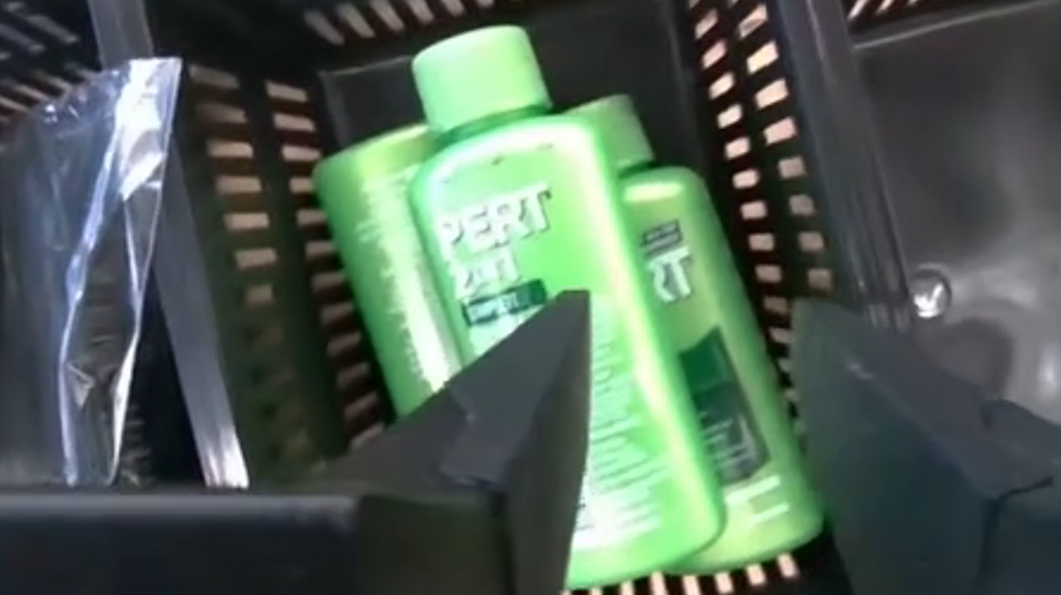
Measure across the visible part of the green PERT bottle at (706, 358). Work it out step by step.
Actual size: about 7.8 cm
Endpoints: (663, 168), (752, 562)
Size in pixels = sqrt((752 - 663)^2 + (562 - 168)^2) = 404 px
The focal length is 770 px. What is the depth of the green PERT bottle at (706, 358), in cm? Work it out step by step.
Depth = focal length * actual size / size in pixels = 770 * 7.8 / 404 = 14.9 cm
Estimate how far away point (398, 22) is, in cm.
16.6
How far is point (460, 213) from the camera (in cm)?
13.1
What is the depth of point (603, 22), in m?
0.175
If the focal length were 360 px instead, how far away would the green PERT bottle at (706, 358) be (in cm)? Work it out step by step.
Depth = focal length * actual size / size in pixels = 360 * 7.8 / 404 = 7.0 cm
